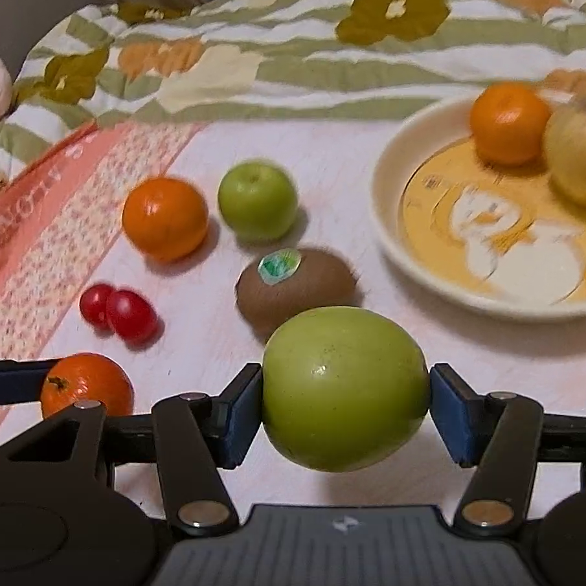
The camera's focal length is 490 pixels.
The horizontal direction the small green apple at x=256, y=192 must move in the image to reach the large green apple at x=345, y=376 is right.
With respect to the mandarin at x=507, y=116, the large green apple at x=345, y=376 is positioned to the left in the frame.
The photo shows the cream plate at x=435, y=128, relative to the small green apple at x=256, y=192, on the right.
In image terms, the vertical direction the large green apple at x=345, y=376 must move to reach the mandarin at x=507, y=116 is up.
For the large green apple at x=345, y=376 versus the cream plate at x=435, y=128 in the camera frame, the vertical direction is down.
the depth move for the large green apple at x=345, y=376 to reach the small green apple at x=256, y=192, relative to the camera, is farther
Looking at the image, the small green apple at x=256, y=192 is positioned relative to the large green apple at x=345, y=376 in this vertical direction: up.
